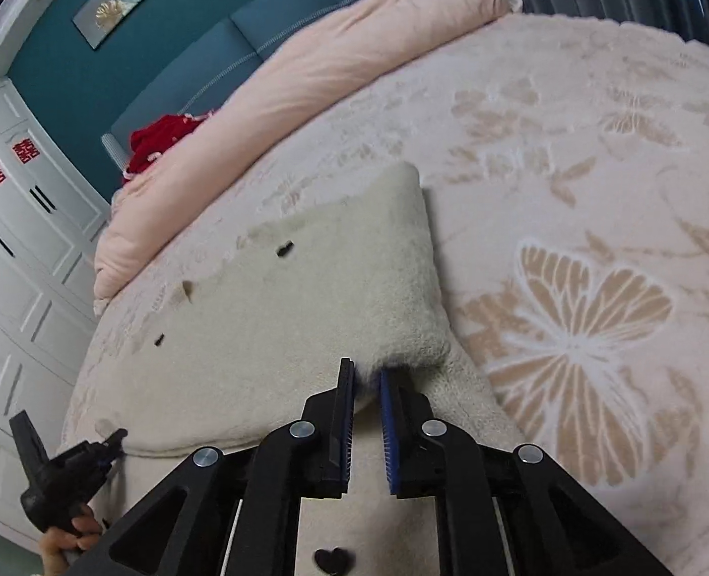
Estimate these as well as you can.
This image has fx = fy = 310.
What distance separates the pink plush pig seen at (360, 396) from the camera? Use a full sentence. I don't see any pink plush pig in this image.
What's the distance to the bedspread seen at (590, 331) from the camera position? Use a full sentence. The distance from the camera to the bedspread seen at (590, 331) is 11.9 cm.
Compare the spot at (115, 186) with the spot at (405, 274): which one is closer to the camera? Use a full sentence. Of the spot at (115, 186) and the spot at (405, 274), nearest the camera position is the spot at (405, 274).
